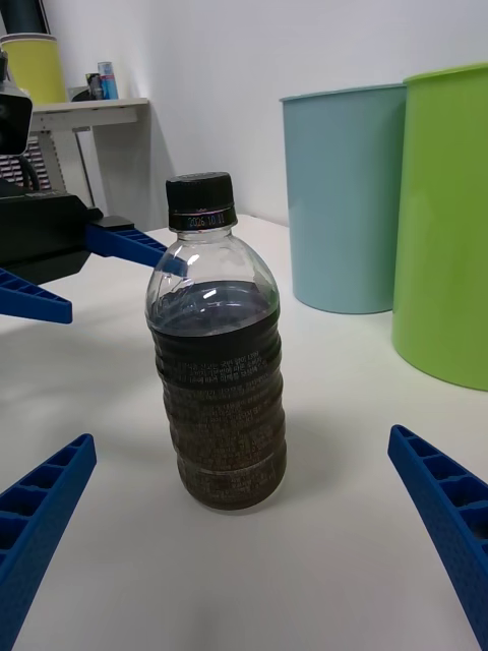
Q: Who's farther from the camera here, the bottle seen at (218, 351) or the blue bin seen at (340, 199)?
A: blue bin
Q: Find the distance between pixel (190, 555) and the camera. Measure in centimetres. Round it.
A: 21
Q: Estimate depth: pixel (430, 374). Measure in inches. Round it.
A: 13
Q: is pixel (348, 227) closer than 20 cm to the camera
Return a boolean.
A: false
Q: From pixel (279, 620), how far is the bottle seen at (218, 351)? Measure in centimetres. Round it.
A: 13
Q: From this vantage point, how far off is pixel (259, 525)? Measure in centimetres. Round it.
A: 22
